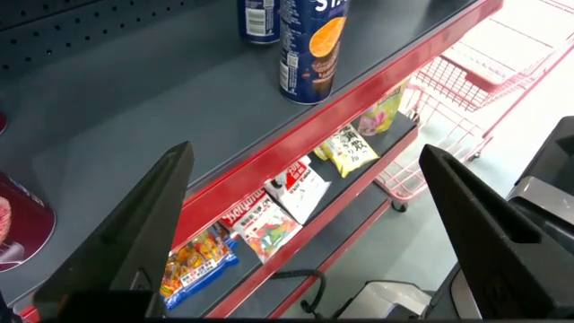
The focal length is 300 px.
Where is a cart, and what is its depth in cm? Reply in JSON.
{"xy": [469, 88], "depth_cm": 78.9}
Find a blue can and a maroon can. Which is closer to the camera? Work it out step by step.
Blue can: pixel (314, 18), depth ≈ 28.1 cm
Maroon can: pixel (27, 215), depth ≈ 23.1 cm
Depths: 23.1 < 28.1
Closer: maroon can
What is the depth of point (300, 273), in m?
1.03
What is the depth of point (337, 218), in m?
1.17
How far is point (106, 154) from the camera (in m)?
0.31
